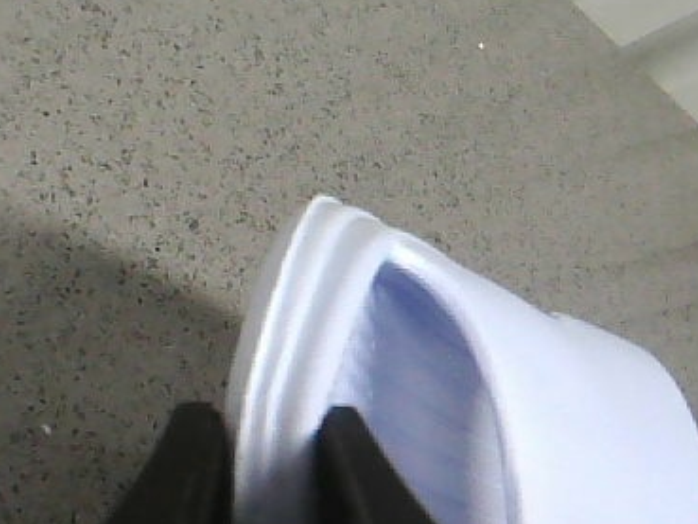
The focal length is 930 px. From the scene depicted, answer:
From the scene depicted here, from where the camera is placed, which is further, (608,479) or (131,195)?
(131,195)

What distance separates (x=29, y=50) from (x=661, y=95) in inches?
20.37

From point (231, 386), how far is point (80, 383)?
15.8 cm

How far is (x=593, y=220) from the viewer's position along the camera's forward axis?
53.4 cm

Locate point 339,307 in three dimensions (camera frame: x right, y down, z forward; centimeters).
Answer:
(-0.1, 0.6, 11.5)

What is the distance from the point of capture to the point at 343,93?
38.9cm

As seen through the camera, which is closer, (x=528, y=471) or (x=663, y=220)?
(x=528, y=471)

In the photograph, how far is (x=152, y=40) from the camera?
313mm

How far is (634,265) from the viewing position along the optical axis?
1.825ft

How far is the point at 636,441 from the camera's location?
0.505 ft

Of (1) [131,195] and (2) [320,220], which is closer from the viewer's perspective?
(2) [320,220]

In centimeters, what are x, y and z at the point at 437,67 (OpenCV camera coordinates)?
(4.3, -9.5, 45.5)

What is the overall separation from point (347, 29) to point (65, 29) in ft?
0.497

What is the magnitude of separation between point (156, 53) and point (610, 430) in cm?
21.7

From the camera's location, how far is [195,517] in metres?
0.086

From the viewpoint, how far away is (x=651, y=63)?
2.230 feet

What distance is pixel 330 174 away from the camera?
1.200 ft

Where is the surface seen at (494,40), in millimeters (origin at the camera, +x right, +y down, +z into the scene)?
(79, -120, 509)

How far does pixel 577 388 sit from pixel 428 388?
2.3 centimetres

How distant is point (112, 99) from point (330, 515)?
22.3 cm

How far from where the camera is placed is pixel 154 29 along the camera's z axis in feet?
1.034

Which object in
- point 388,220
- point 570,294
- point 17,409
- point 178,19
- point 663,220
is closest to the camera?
point 17,409

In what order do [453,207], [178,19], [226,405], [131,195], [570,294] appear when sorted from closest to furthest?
[226,405] < [131,195] < [178,19] < [453,207] < [570,294]
